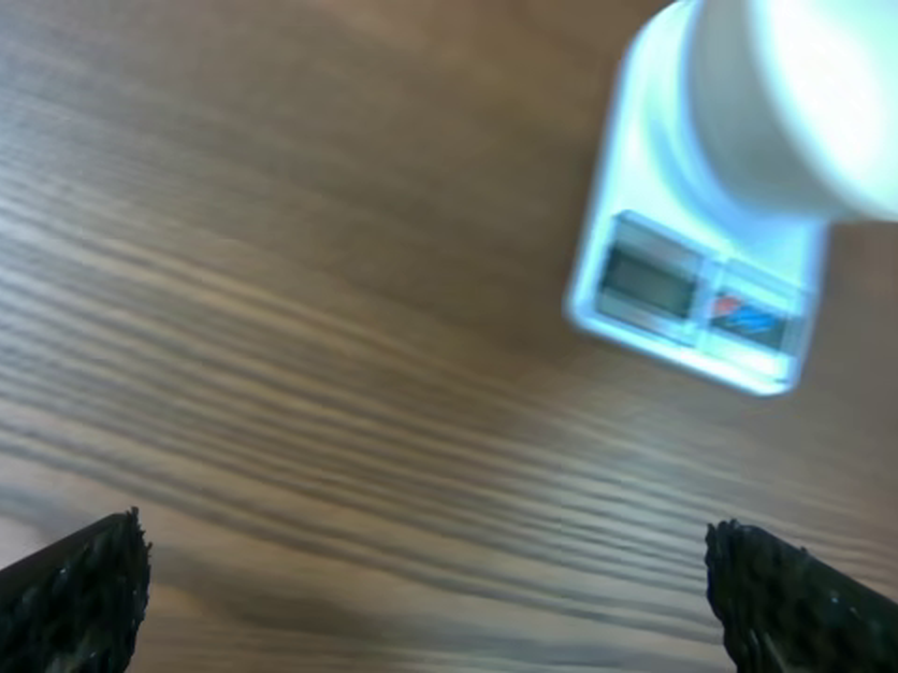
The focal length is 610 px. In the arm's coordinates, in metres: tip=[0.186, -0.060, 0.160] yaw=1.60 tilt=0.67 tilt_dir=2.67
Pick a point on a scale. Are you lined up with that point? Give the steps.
Scale: at (696, 279)
Spot straight below the gripper: (293, 460)
Gap right in the picture ≈ 0.207 m
Gap up in the picture ≈ 0.092 m
Picture right, in the arm's axes = (cos(yaw), sin(yaw)) = (cos(1.60), sin(1.60)) = (-0.029, 1.000)
Picture up, in the arm's axes = (-sin(yaw), cos(yaw)) = (-1.000, -0.029)
Move = gap right × picture right + gap up × picture up = 0.207 × (-0.029, 1.000) + 0.092 × (-1.000, -0.029) = (-0.098, 0.204) m
Target = tip + move = (0.186, -0.060) + (-0.098, 0.204) = (0.088, 0.144) m
Distance to move = √((-0.098)² + 0.204²) = 0.226 m
Lined up (within 0.02 m)? 0.226 ≥ 0.02, so no
